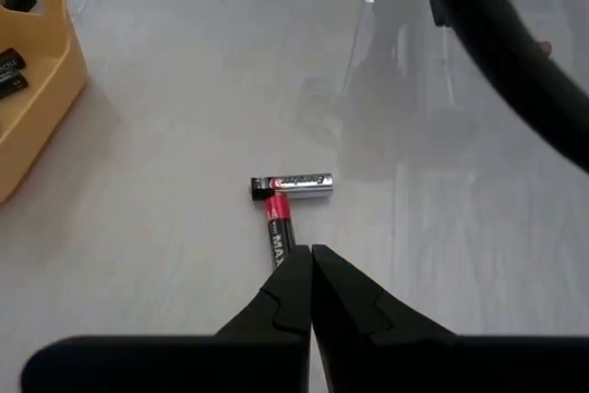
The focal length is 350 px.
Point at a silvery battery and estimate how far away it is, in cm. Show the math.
Pixel: (302, 186)
Edges: (251, 189), (332, 184)
Span in the image = sqrt((332 - 251)^2 + (189 - 184)^2) = 81 px
True span: about 4.8 cm
Depth = focal length * true span / span in the image = 350 * 4.8 / 81 = 20.7 cm
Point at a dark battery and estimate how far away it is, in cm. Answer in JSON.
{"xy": [280, 233], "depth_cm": 19.2}
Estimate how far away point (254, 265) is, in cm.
19.5
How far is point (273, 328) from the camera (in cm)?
5.9
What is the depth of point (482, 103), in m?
0.261
